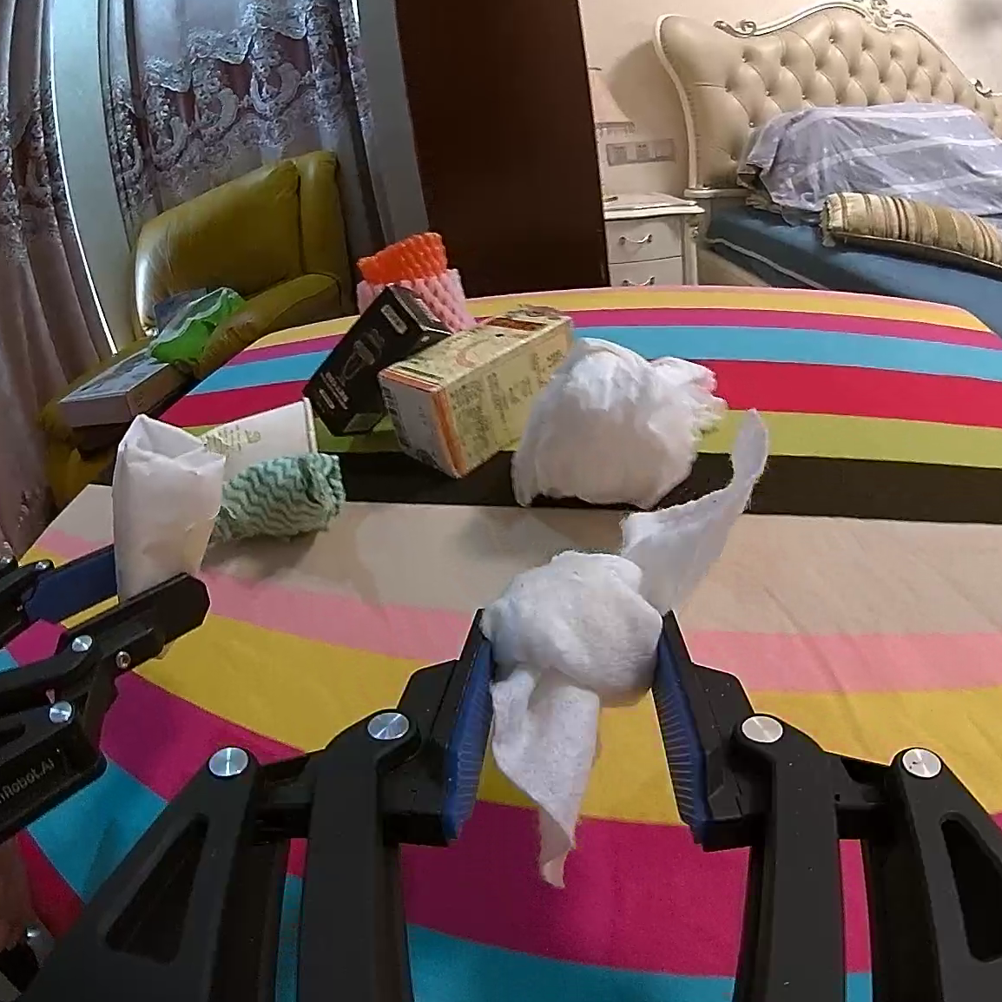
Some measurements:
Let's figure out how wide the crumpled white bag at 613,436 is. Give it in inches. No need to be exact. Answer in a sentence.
Edge to edge, the crumpled white bag at 613,436 spans 3 in.
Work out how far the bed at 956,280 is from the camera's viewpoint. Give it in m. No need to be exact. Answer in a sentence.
From the lens, the bed at 956,280 is about 0.90 m away.
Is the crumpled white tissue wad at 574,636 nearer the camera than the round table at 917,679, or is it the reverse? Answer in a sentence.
The nearer to the camera, of the crumpled white tissue wad at 574,636 and the round table at 917,679, is the crumpled white tissue wad.
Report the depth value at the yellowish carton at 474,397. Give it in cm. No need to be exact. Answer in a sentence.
The camera is separated from the yellowish carton at 474,397 by 25 cm.
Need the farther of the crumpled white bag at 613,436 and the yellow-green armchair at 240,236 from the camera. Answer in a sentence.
When the crumpled white bag at 613,436 and the yellow-green armchair at 240,236 are compared by camera distance, the farther is the yellow-green armchair.
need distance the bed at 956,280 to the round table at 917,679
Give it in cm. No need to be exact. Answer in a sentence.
Between the bed at 956,280 and the round table at 917,679, the distance is 119 cm.
